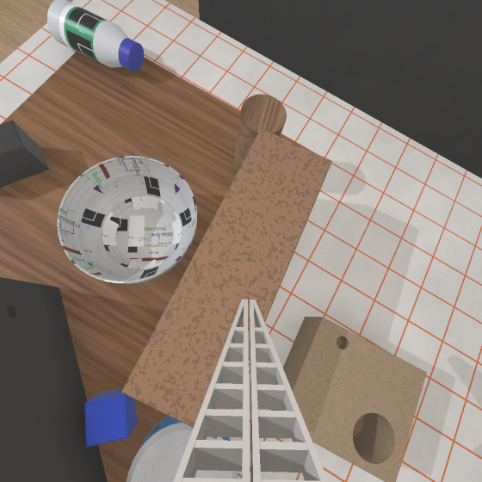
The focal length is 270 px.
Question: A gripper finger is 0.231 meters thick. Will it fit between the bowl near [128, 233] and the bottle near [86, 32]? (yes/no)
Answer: no

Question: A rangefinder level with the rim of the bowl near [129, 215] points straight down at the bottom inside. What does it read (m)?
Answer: 0.056 meters

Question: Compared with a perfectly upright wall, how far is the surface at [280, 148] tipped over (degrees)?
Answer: 90°

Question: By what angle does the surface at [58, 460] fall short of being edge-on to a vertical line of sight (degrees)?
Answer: 0°

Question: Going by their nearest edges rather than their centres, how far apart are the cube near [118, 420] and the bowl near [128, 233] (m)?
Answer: 0.090 meters

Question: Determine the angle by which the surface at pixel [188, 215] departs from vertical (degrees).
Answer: 26°

